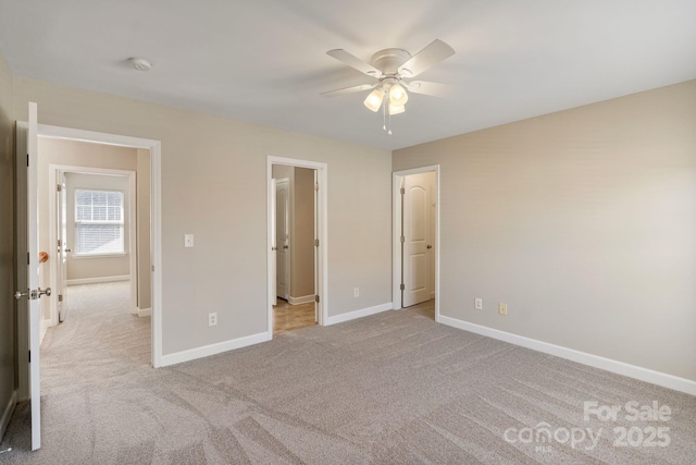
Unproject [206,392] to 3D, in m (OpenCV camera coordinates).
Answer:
(-1.10, 1.24, 2.52)

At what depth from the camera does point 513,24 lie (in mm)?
1758

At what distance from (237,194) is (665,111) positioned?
3.81 metres

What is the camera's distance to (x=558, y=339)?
10.5ft

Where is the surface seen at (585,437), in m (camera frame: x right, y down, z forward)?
(1.47, 1.26, 2.01)

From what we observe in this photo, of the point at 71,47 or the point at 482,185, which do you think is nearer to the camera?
the point at 71,47

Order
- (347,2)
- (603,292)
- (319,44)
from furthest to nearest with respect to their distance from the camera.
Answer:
(603,292) > (319,44) > (347,2)

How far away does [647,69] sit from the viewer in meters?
2.29

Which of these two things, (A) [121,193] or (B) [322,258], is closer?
(B) [322,258]

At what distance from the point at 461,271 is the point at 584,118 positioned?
2.01m

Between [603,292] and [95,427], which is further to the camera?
[603,292]

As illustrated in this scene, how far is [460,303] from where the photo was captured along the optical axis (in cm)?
406

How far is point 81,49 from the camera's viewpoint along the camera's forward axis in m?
2.00

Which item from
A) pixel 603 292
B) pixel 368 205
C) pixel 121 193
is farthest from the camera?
pixel 121 193

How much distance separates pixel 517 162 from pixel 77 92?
160 inches

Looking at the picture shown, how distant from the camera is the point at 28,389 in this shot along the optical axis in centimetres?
247

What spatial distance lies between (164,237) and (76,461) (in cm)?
170

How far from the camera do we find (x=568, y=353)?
10.3ft

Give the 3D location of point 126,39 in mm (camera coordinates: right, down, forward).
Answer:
(-1290, -1122, 1896)

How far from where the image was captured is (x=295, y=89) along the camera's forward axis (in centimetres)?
262

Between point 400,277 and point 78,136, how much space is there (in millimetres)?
4049

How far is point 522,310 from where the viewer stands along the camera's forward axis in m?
3.47

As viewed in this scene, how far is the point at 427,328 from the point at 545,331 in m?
1.27
